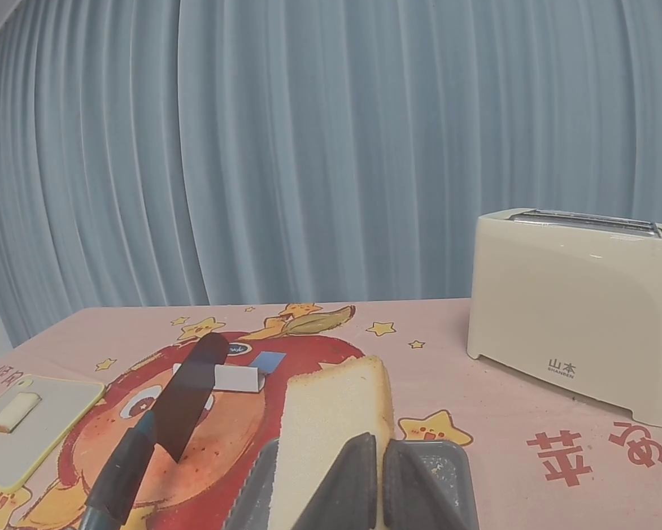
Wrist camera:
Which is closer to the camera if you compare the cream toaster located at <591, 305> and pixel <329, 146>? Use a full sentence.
Out of the cream toaster located at <591, 305> and pixel <329, 146>, closest to the camera is the cream toaster located at <591, 305>.
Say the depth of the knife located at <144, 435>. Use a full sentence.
The z-distance from the camera to the knife located at <144, 435> is 0.173 metres.
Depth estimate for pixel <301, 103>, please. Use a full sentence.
The z-distance from the camera to pixel <301, 103> is 0.918 metres.
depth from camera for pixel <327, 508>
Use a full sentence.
Looking through the camera, pixel <327, 508> is about 0.054 metres away.
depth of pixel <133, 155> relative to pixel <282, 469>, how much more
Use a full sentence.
Pixel <133, 155> is farther from the camera than pixel <282, 469> by 1.030 metres.
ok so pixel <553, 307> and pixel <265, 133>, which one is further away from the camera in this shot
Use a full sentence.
Out of pixel <553, 307> and pixel <265, 133>, the one further from the camera is pixel <265, 133>.
